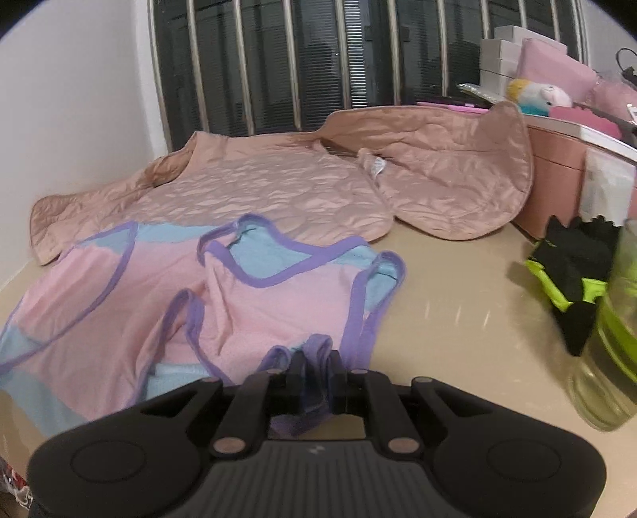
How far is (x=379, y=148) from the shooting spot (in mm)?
560

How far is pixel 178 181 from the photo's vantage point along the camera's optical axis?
584 millimetres

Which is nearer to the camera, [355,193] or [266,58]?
[355,193]

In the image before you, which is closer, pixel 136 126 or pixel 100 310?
pixel 100 310

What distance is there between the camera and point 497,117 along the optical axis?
0.944ft

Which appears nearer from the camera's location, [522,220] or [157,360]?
[157,360]

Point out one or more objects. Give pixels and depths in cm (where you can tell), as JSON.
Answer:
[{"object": "green bottle", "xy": [609, 347]}, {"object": "black-and-yellow glove", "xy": [569, 271], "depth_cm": 17.9}, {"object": "counter", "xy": [457, 303], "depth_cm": 21.2}, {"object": "vest", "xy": [130, 294], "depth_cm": 23.9}, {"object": "quilted pink jacket", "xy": [278, 191], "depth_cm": 43.1}]

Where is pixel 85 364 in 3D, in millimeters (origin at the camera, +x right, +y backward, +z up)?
(-169, -161, -55)

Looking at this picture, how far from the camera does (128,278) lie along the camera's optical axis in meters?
0.262

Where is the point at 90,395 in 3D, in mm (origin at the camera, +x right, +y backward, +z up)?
(-149, -141, -69)

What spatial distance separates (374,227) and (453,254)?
8.4cm

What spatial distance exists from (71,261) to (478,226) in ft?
1.694

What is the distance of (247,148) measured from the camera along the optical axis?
698 millimetres

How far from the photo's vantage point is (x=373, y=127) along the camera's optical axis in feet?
1.727

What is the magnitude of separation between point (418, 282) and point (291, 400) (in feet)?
0.580

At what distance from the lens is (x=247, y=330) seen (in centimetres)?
18.5

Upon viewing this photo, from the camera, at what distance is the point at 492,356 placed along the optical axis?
16.7cm

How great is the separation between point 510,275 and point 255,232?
257 millimetres
